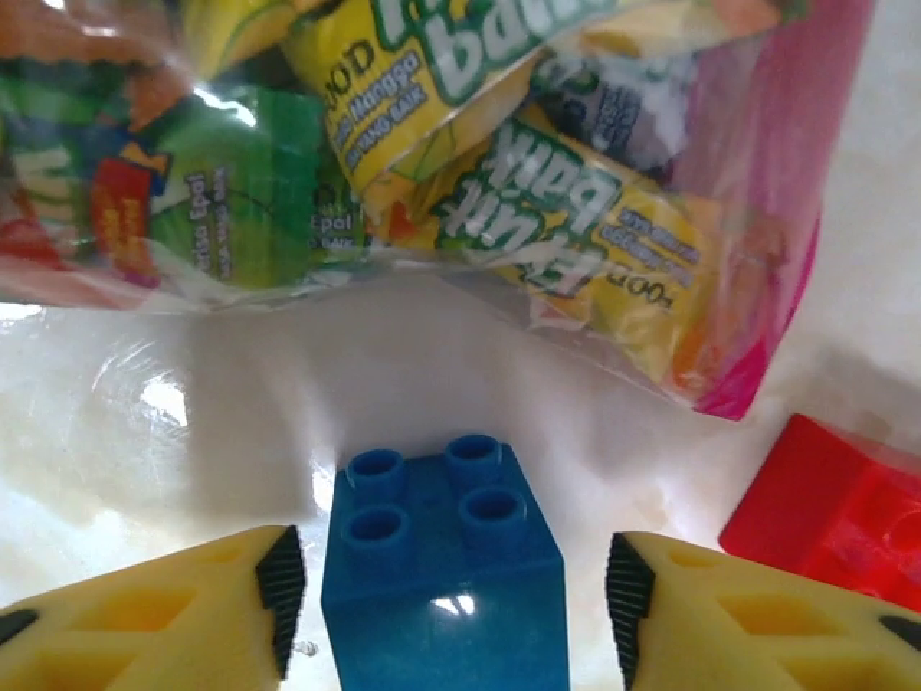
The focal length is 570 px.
1. Work out how much the end effector should move sideways and vertically to point at the colourful candy bag located at (475, 159).
[A] right 0.002 meters and up 0.064 meters
[B] right 0.002 meters and down 0.064 meters
[A]
2. tool tip to the blue lego located at (439, 562), distance please
[A] 0.030 meters
[B] 0.017 meters
[B]
